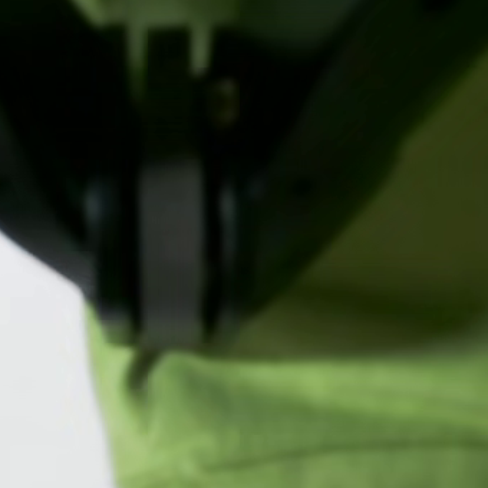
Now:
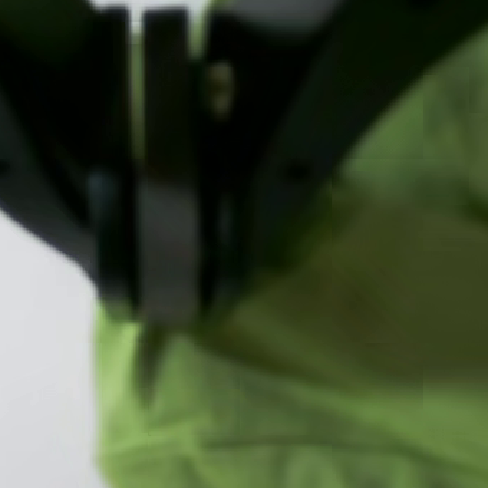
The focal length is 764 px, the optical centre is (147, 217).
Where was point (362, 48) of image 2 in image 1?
on the gripper
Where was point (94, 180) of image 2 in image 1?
on the gripper
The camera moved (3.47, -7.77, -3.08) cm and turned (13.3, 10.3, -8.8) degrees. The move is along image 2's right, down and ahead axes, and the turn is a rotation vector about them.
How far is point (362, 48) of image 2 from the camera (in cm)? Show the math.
In image 1: it moves with the camera, so can't triangulate
Depth by eye ~ 6.1 cm
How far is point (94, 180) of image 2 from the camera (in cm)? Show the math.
In image 1: it moves with the camera, so can't triangulate
Depth by eye ~ 9.2 cm
